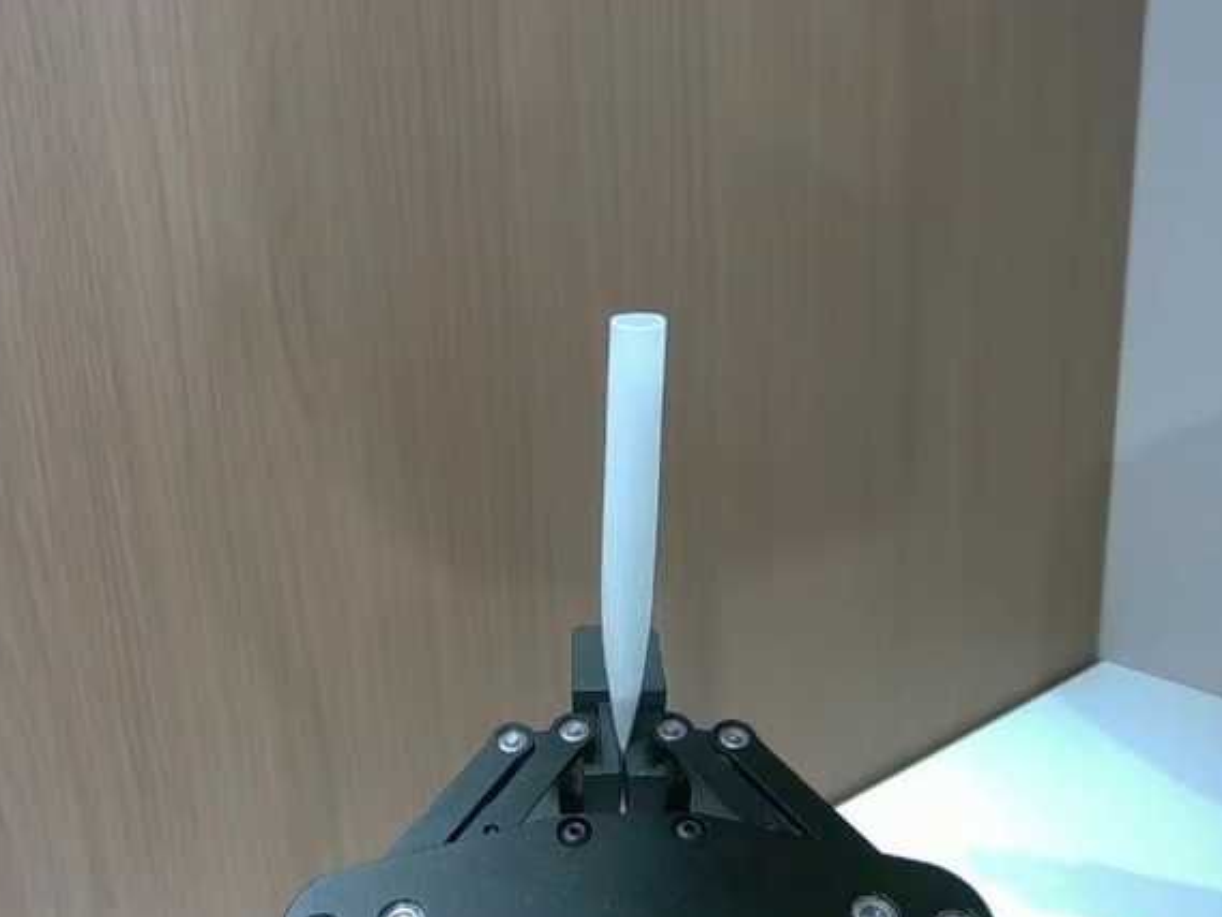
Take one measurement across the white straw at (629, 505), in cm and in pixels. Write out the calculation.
Real size ≈ 8.0 cm
Opposite edges: (620, 741), (638, 314)
Apparent size = √((638 - 620)² + (741 - 314)²) = 427 px
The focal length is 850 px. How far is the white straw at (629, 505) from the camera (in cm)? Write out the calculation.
Distance = focal length × real size / apparent size = 850 × 8.0 / 427 = 15.9 cm
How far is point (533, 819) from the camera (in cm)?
14.7
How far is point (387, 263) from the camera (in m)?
0.349
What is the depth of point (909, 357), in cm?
54.9
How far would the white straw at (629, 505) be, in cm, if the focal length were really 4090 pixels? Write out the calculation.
Distance = focal length × real size / apparent size = 4090 × 8.0 / 427 = 76.6 cm
